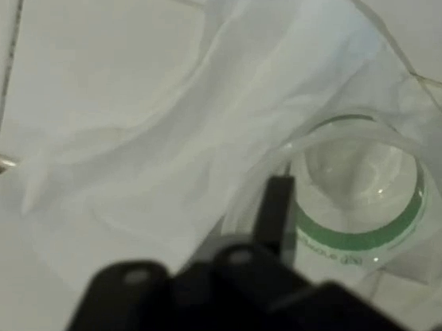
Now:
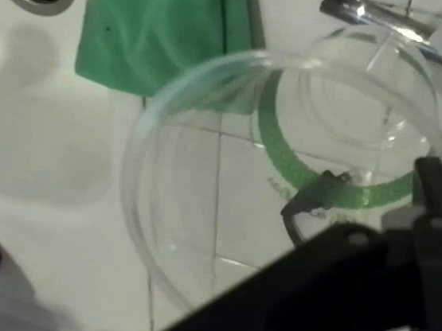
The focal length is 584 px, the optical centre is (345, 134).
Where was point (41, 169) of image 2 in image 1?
out of view
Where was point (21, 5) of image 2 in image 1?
out of view
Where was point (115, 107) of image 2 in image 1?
out of view
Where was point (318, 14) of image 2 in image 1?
out of view
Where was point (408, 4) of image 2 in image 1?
out of view
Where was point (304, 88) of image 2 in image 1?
out of view
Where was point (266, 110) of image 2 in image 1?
out of view
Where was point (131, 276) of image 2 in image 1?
out of view
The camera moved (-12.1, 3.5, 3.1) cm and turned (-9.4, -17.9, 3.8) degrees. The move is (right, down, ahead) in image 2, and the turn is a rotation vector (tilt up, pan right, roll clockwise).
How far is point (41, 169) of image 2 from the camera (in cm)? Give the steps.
Match in image 1: out of view, so can't triangulate
Depth by eye ≈ 53.7 cm
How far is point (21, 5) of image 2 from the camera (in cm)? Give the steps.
Match in image 1: out of view, so can't triangulate
Depth by eye ≈ 65.7 cm
